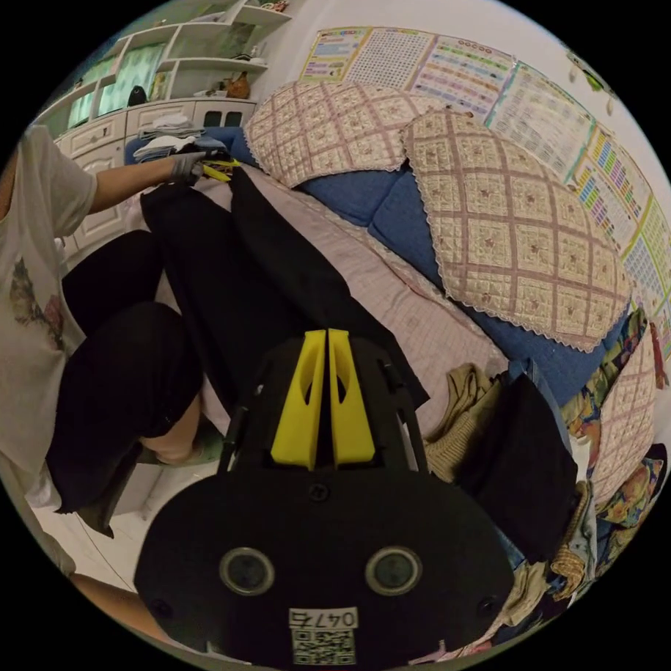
The point at column 311, row 157 is at a depth of 0.86 metres.
Ranking the point at column 438, row 299 and the point at column 413, row 331 by depth, the farther comes out as the point at column 438, row 299.
The 3D distance between the point at column 438, row 299 and the point at column 413, row 331 comes to 0.26 metres.
